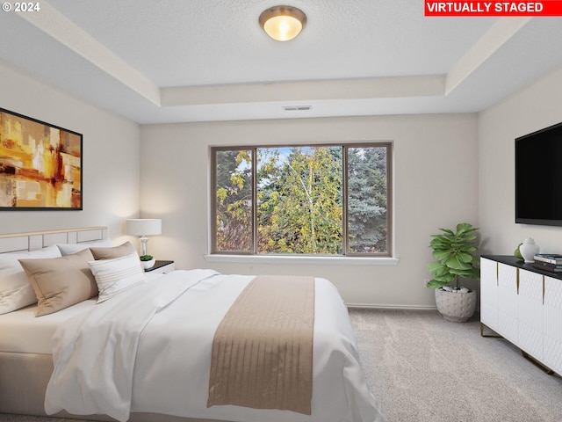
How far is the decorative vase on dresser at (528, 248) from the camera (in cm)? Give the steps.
Endpoints: (529, 237), (529, 262)
Physical span ≈ 21.7 cm
Span in pixels = 262 - 237 = 25 px
Focal length ≈ 300 px
Distance from the camera = focal length * physical span / span in pixels = 300 * 21.7 / 25 = 260.4 cm
